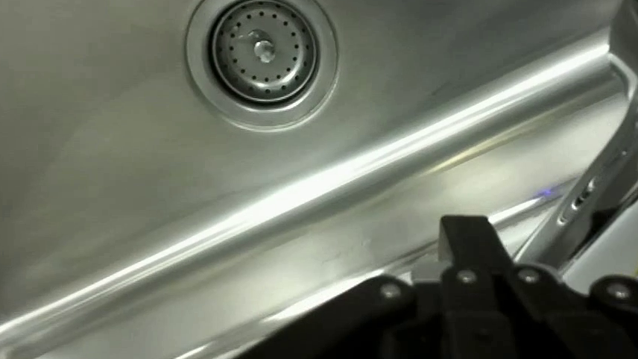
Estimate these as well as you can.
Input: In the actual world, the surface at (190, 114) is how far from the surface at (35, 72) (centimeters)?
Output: 11.0 cm
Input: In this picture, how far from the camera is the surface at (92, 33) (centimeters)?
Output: 40.7 cm
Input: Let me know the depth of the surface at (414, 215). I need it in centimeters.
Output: 43.1 cm
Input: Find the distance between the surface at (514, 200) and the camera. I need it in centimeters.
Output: 42.0 cm
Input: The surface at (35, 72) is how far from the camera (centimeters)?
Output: 41.5 cm
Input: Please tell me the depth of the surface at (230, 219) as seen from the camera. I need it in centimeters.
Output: 46.1 cm
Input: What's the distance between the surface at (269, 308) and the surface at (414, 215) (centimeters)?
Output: 13.8 cm
